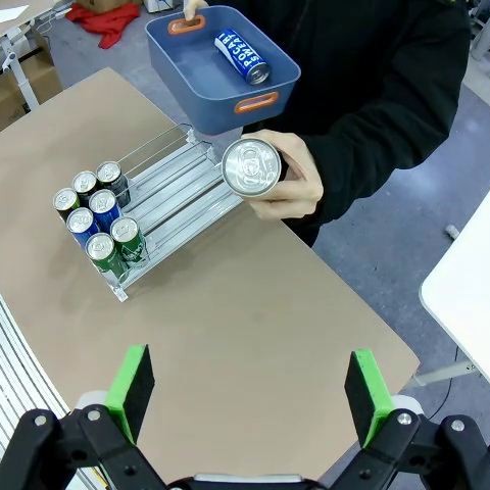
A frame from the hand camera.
Q: 2 cm of clearance, enough for the green can near (127,235)? (yes/no)
A: No
Q: The blue can near (242,56) is how far from the blue tub near (201,71), in cm? Use a full sentence.
A: Between the blue tub near (201,71) and the blue can near (242,56), the distance is 8.8 cm.
